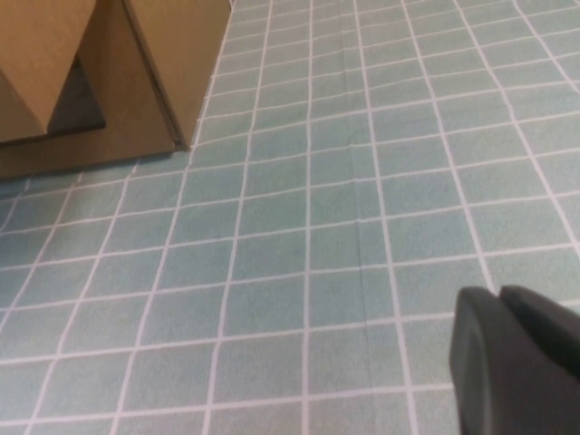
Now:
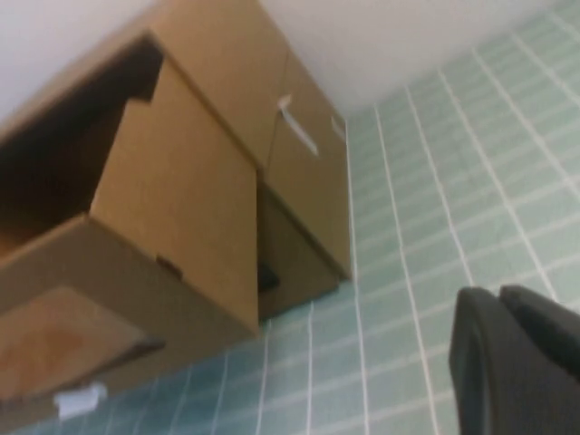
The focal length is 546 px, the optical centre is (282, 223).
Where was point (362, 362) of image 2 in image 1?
[170, 234]
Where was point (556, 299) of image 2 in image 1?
[387, 207]
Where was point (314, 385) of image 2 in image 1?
[107, 250]
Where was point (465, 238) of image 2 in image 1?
[318, 134]
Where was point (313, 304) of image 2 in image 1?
[137, 165]
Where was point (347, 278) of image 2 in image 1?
[184, 148]
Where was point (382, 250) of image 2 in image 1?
[230, 129]
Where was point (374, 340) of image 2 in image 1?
[190, 214]
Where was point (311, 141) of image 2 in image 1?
out of view
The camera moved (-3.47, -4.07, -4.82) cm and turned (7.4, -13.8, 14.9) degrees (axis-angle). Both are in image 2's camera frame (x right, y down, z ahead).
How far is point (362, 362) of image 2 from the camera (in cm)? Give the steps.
In image 1: (170, 234)
Lens distortion: small
Without the rotation = (170, 234) rotated by (-7.4, 13.8, -14.9) degrees = (317, 315)
Parallax in y = 315 − 362 = -47 px
Pixels from centre = 315 − 223 = 92 px
Depth = (focal length × move down − pixels from centre × move ahead) ÷ parallax = (546 × (-4.07) − 92 × (-4.82)) ÷ (-47) = (-2222.22 − (-443.44)) ÷ (-47) = -1778.78 ÷ (-47) = 37.8 cm
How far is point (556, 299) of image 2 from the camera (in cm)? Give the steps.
In image 1: (387, 207)
Lens distortion: small
Without the rotation = (387, 207) rotated by (-7.4, 13.8, -14.9) degrees = (533, 232)
Parallax in y = 232 − 299 = -67 px
Pixels from centre = 232 − 223 = 9 px
Depth = (focal length × move down − pixels from centre × move ahead) ÷ parallax = (546 × (-4.07) − 9 × (-4.82)) ÷ (-67) = (-2222.22 − (-43.38)) ÷ (-67) = -2178.84 ÷ (-67) = 32.5 cm
